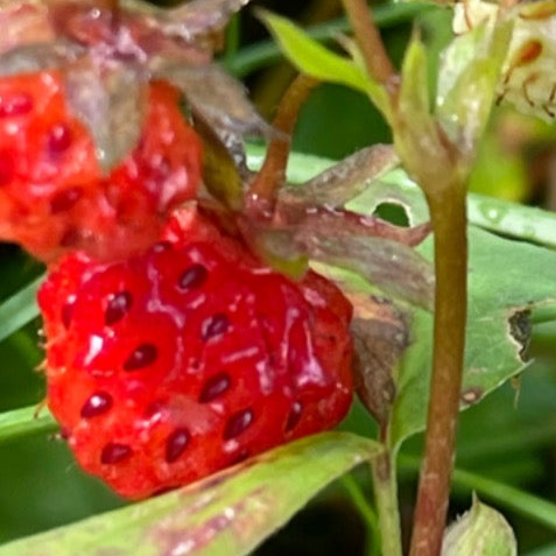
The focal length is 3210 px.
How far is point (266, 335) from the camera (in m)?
0.119
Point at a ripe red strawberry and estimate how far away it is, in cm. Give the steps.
Pixel: (190, 357)
Edge pixels: (48, 371), (349, 339)
Apparent size = √((349 − 48)² + (371 − 339)²) = 303 px
Real size ≈ 1.1 cm
Depth = focal length × real size / apparent size = 3210 × 1.1 / 303 = 11.7 cm
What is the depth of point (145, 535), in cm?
11.2
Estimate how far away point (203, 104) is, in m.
0.113
